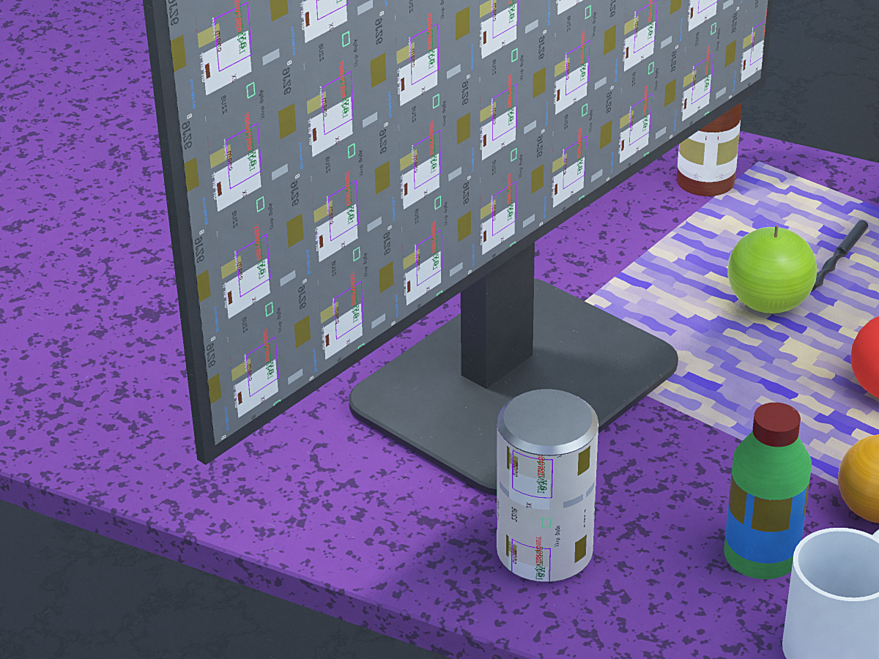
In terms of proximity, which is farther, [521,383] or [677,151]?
[677,151]

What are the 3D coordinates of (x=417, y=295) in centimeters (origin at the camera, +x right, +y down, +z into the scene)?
(-1.5, -2.3, 135.4)

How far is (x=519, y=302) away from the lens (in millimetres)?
1479

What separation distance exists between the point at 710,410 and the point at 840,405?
9.8 cm

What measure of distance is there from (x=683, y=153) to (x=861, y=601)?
0.583 m

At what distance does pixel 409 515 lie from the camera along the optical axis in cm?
139.8

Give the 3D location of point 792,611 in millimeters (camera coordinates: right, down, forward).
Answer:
(224, 179, 1258)

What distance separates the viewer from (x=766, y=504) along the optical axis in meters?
1.301

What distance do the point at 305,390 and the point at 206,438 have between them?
0.088 m

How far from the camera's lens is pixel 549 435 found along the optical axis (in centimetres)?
127.7

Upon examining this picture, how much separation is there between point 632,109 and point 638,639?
405 millimetres

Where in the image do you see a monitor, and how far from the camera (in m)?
[417,196], 1.308 m

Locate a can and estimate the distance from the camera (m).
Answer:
(546, 485), 1.284 m

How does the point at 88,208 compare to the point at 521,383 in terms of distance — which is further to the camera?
the point at 88,208

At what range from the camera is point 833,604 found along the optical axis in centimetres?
122.3

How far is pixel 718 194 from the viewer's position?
1715 mm

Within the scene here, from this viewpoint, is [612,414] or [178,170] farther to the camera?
[612,414]

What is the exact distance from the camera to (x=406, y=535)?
1.382 m

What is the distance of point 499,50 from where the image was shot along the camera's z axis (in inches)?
51.62
